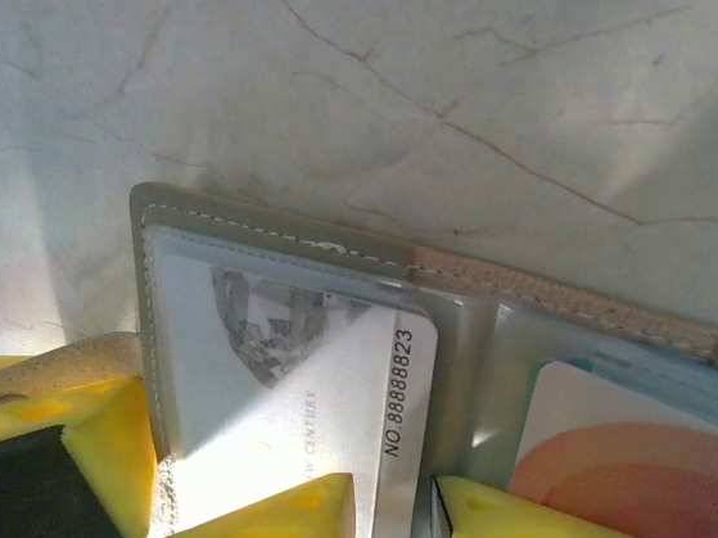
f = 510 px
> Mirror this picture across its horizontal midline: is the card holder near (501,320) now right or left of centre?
right
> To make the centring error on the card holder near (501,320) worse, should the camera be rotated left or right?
left
